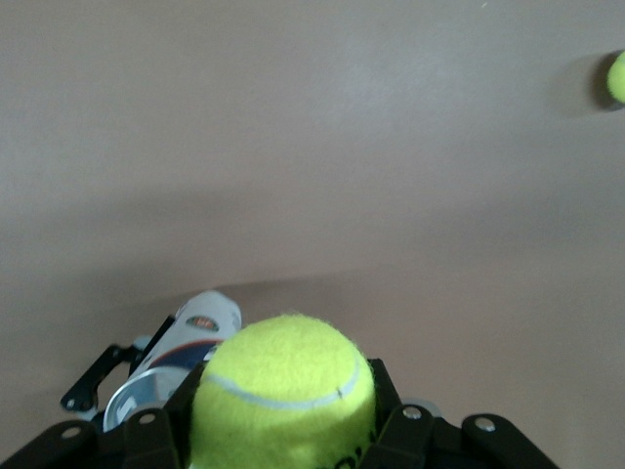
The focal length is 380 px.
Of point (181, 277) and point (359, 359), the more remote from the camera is point (181, 277).
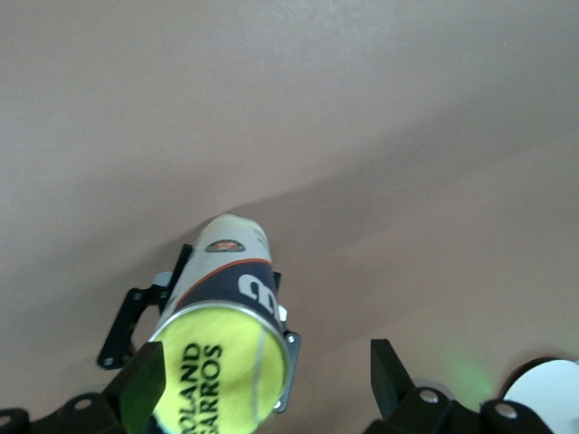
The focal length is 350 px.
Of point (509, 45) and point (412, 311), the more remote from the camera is point (412, 311).
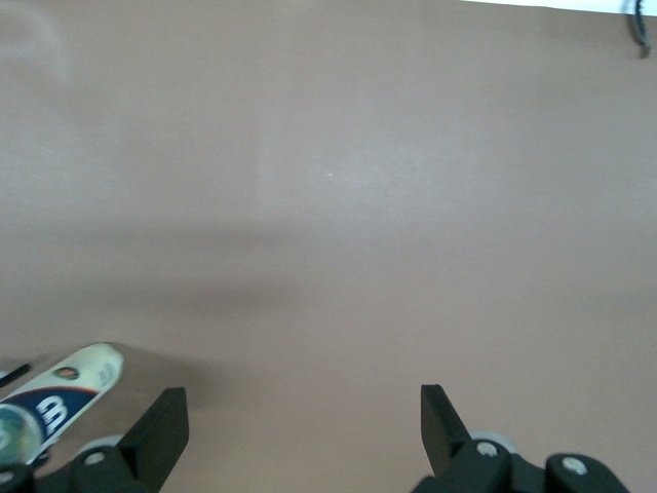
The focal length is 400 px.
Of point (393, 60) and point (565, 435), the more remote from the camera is point (565, 435).
